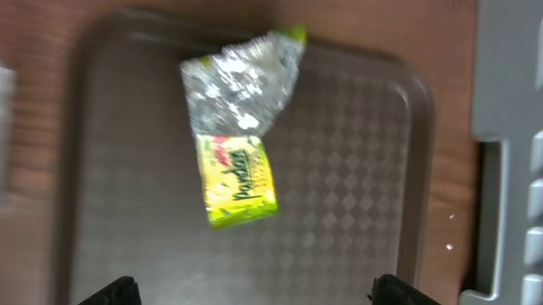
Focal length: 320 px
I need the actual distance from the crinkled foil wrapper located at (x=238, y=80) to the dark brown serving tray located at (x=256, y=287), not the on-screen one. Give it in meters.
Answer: 0.167
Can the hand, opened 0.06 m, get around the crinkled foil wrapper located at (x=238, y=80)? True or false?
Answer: false
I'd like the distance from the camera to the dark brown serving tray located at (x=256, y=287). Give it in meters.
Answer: 0.269
